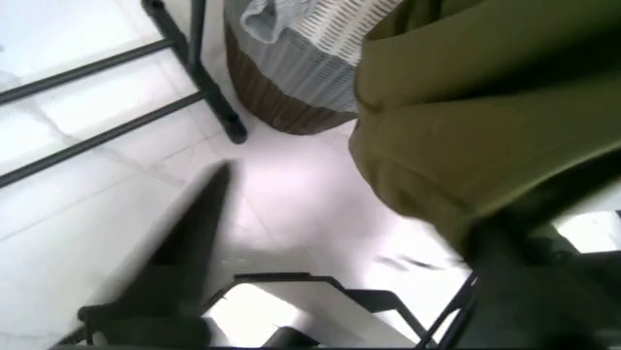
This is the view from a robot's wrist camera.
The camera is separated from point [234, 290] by 17.3 inches.
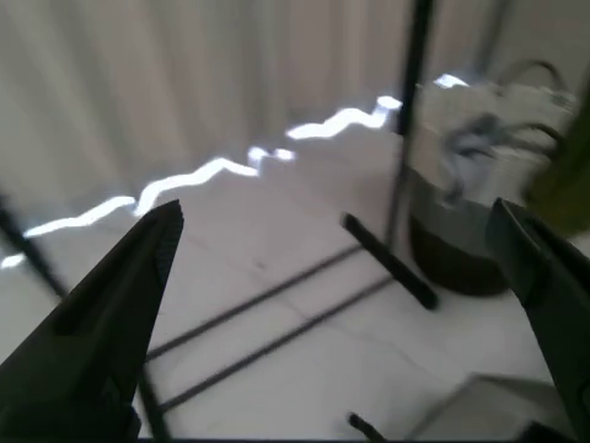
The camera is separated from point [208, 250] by 48.3 inches.
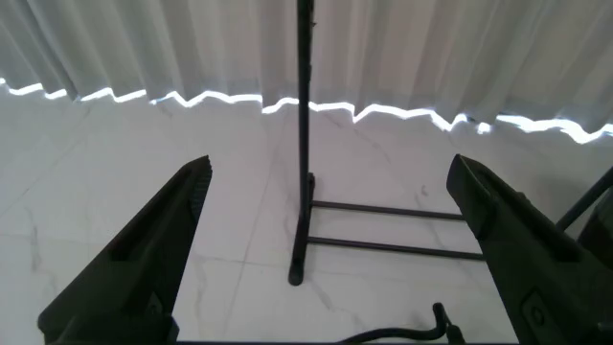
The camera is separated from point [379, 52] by 50.8 inches.
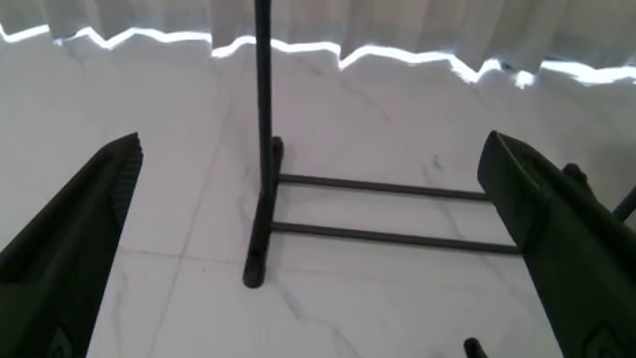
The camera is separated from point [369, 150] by 45.7 inches.
